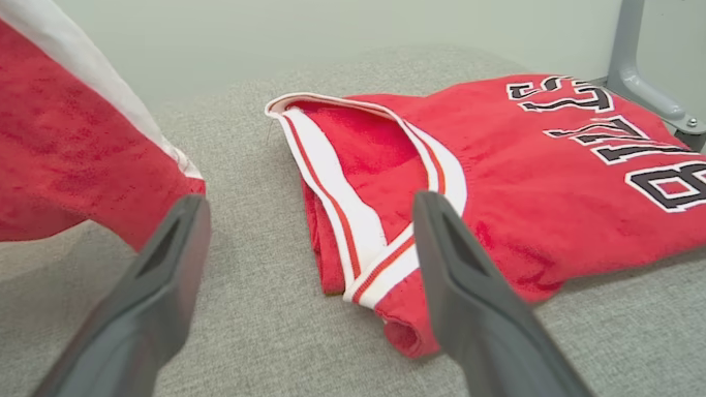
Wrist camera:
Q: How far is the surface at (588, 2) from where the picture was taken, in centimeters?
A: 91.7 centimeters.
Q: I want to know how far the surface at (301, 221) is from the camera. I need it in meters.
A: 0.279 meters.
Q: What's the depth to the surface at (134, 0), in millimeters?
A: 659 millimeters.
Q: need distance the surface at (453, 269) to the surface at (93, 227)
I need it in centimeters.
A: 25.8 centimeters.
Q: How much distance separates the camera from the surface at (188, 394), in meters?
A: 0.203 meters.
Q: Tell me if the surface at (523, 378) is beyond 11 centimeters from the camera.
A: No.
